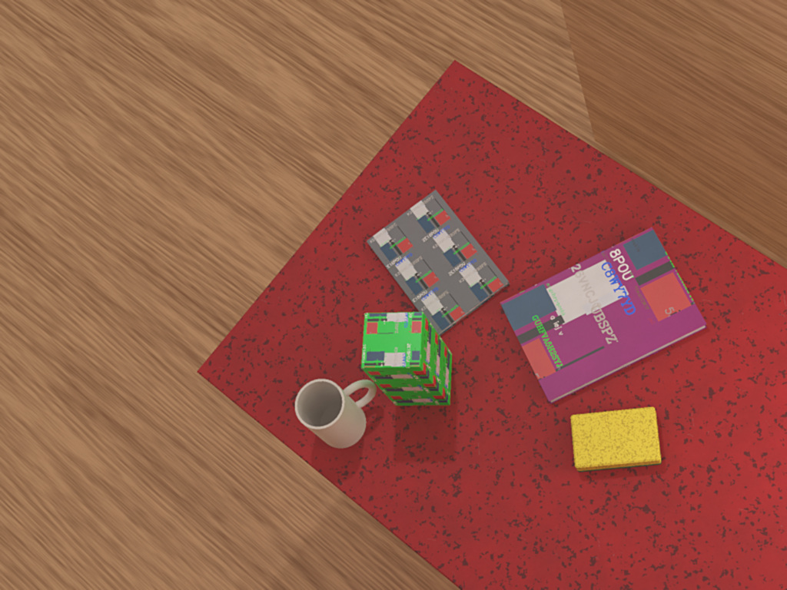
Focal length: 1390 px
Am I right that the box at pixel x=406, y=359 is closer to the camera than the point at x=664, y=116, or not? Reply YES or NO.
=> YES
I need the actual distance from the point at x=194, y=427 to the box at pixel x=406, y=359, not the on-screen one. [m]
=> around 1.08 metres
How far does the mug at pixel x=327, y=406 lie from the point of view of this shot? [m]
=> around 1.89 metres
